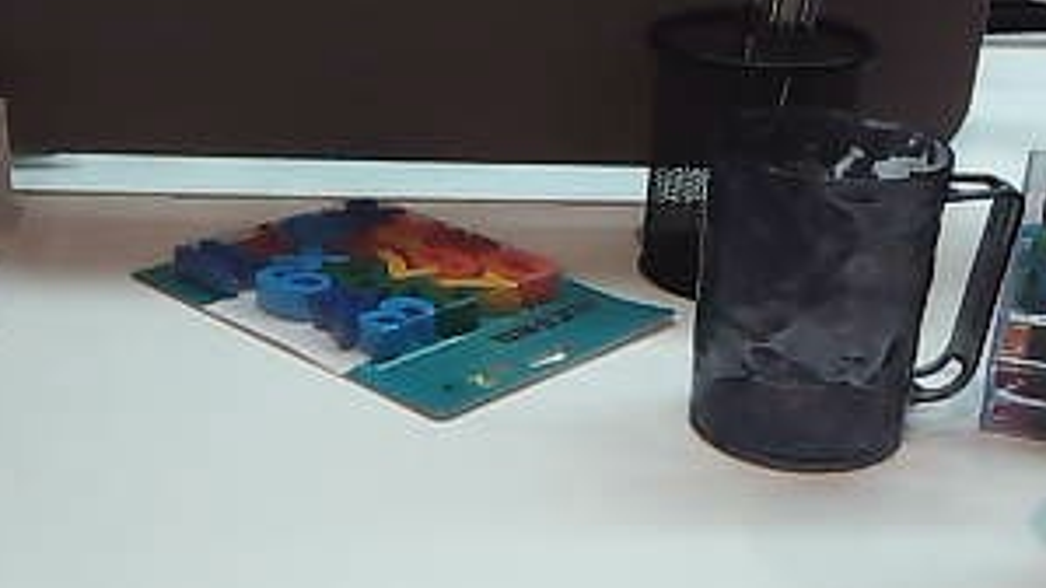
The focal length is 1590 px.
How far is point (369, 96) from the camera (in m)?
0.696
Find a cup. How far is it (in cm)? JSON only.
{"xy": [830, 204], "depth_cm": 47.2}
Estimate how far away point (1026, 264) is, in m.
0.575
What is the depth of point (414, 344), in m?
0.579
